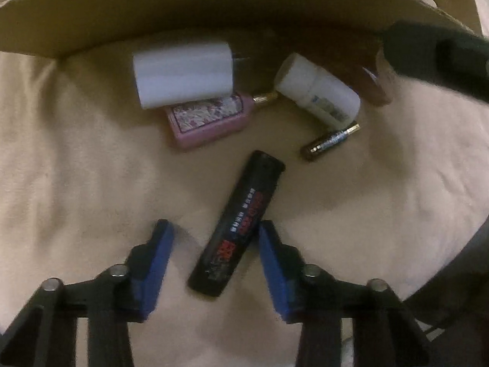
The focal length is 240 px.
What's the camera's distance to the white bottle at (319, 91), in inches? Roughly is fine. Maybe 4 inches.
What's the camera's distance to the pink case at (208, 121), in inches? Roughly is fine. Maybe 4 inches.
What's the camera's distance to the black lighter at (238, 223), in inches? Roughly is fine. Maybe 4 inches.
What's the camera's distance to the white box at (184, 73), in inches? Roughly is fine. Maybe 4 inches.
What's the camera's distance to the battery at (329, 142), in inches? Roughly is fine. Maybe 5 inches.
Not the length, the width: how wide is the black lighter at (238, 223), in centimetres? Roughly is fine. It's about 2 centimetres across.
